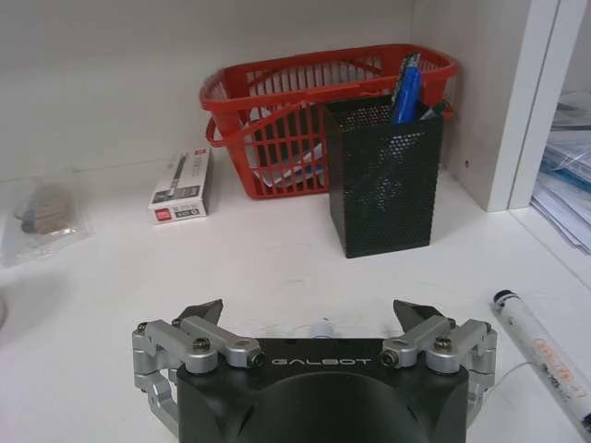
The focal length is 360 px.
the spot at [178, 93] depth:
486 millimeters
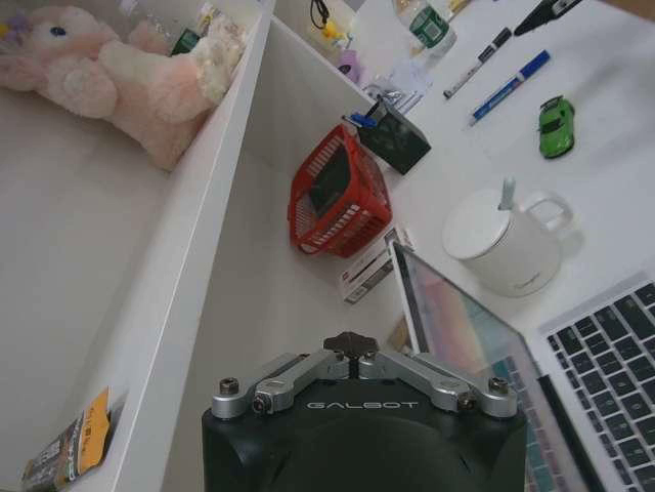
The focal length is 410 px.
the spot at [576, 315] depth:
378 millimeters
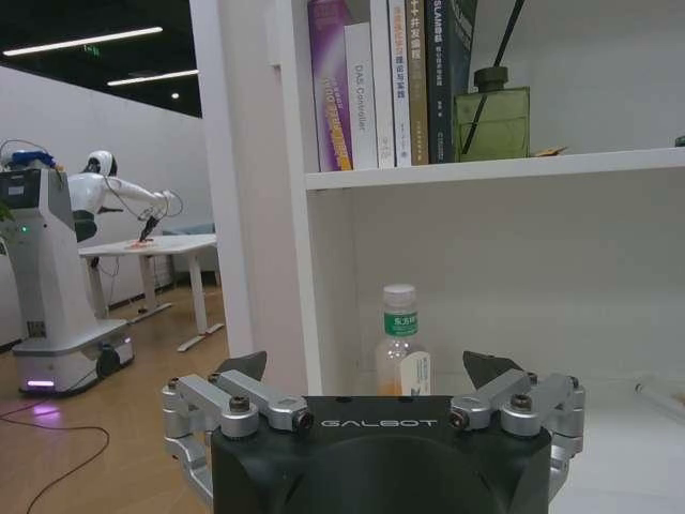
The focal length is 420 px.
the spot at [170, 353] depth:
2978 millimeters
